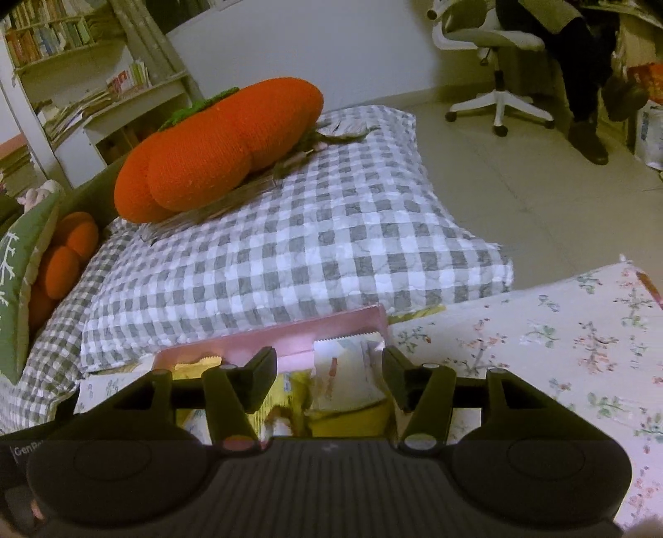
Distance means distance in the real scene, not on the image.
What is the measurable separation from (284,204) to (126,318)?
0.828 feet

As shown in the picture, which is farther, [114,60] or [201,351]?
[114,60]

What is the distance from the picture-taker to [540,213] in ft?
2.445

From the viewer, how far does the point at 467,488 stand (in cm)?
4.0

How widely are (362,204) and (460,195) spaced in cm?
74.9

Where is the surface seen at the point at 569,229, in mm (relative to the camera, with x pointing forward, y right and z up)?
(667, 682, 144)

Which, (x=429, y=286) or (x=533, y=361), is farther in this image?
(x=429, y=286)

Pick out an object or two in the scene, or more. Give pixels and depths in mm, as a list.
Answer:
- yellow packets [352, 418]: 193 mm

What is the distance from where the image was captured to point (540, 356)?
20.8cm

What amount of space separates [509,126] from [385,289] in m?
1.426

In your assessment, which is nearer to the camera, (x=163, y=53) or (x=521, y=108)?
(x=521, y=108)

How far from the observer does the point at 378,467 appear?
0.157 feet

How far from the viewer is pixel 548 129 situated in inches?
41.79

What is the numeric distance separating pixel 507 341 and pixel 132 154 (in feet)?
1.808

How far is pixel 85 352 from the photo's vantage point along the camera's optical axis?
1.127 feet

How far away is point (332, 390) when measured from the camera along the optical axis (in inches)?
8.61

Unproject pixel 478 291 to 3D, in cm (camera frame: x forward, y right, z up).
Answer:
(27.4, 14.5, -1.1)

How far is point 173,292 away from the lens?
12.78 inches
